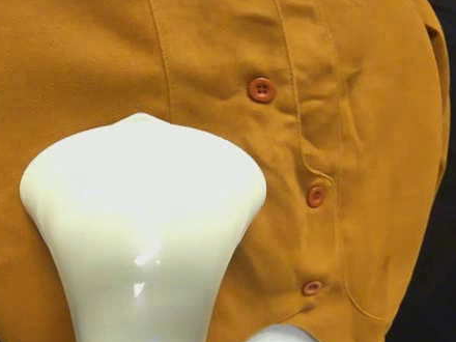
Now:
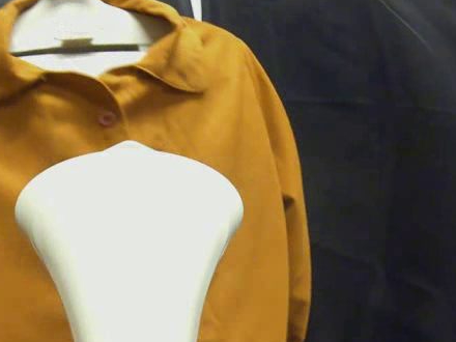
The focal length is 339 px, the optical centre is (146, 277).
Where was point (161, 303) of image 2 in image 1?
moved
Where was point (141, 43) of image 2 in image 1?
out of view
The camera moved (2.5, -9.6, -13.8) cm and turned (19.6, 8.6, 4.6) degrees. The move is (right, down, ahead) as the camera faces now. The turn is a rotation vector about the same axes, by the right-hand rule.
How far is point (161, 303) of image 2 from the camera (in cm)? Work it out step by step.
In image 1: it moved, so can't triangulate
Estimated depth ~ 11.5 cm
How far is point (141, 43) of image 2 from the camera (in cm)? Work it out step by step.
In image 1: out of view, so can't triangulate
Estimated depth ~ 24.2 cm
